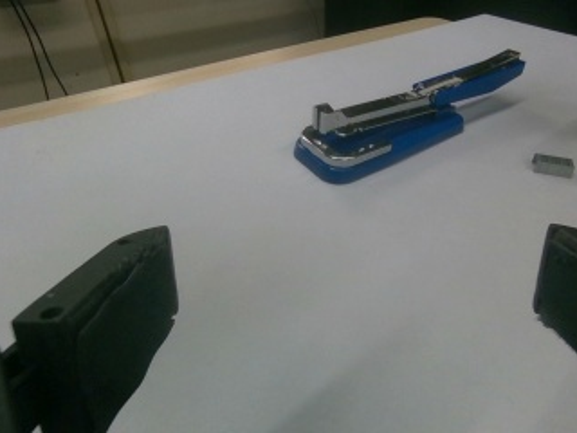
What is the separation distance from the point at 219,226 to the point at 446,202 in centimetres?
13.8

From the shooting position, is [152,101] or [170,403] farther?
[152,101]

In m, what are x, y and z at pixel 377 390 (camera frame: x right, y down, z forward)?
(0.035, 0.068, 0.151)

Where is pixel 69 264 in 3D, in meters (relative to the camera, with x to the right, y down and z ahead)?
(-0.113, 0.025, 0.210)

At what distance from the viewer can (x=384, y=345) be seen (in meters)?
0.166

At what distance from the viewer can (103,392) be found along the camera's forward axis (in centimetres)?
6.7

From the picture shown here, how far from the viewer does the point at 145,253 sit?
3.21 inches

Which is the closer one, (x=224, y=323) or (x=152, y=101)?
(x=224, y=323)

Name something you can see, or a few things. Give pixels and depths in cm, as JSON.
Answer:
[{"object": "stapler", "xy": [401, 127], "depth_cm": 27.8}]

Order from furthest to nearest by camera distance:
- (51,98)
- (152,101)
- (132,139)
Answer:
1. (51,98)
2. (152,101)
3. (132,139)

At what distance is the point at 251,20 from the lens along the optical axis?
1.561 meters

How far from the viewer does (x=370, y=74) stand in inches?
15.56

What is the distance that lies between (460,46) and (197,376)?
473mm

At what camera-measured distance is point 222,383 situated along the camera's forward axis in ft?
0.515

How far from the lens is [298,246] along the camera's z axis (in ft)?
0.698

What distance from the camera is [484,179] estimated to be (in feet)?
0.829

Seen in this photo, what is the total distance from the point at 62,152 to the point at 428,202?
261mm

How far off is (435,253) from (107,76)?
142.7 centimetres
